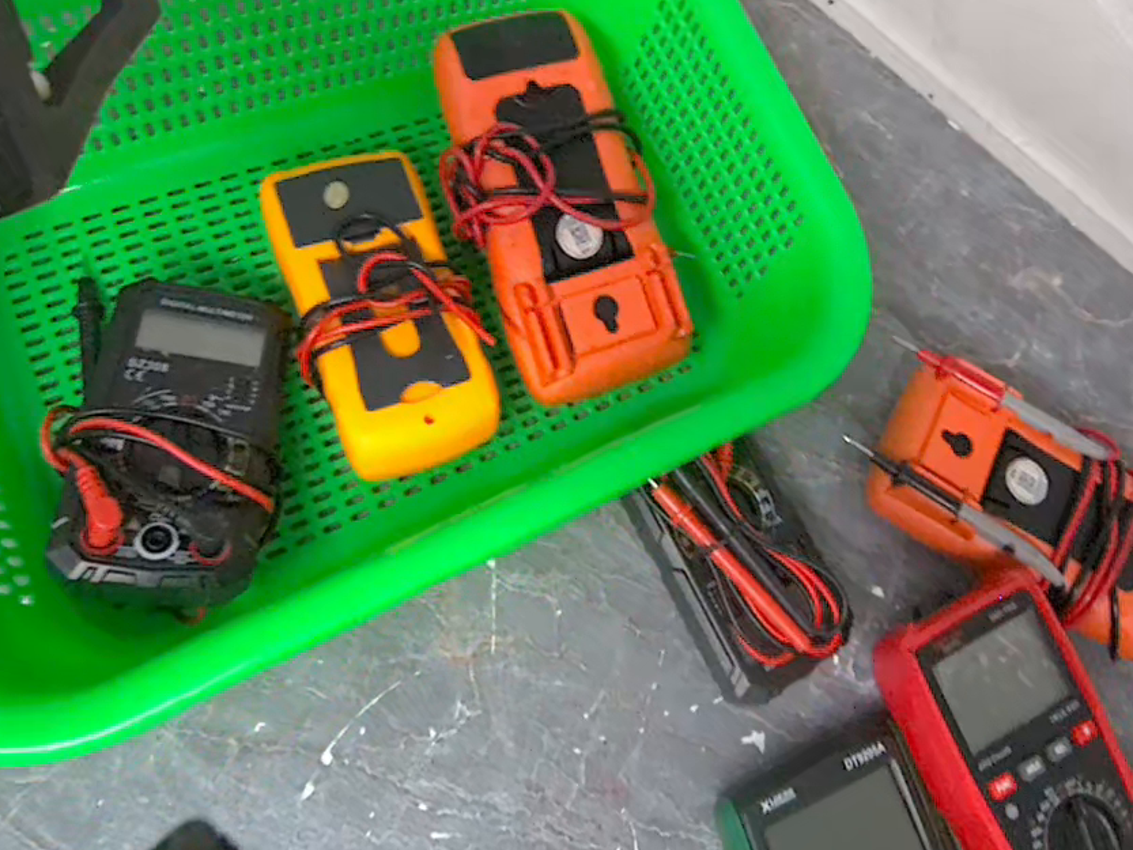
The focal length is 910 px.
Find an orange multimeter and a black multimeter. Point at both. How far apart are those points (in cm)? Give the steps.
Orange multimeter: at (556, 203), depth ≈ 40.2 cm
Black multimeter: at (174, 444), depth ≈ 33.5 cm
Gap in the image plane ≈ 15.8 cm
Depth gap = 40.2 - 33.5 = 6.7 cm
Total distance = √(gap in the image plane² + depth gap²) = √(15.8² + 6.7²) = 17.2 cm
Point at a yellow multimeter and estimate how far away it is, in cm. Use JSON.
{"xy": [378, 314], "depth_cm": 37.9}
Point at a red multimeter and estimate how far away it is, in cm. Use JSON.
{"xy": [1005, 725], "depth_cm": 38.7}
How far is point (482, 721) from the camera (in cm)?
37.8
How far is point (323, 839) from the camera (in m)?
0.348
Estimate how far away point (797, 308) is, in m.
0.407
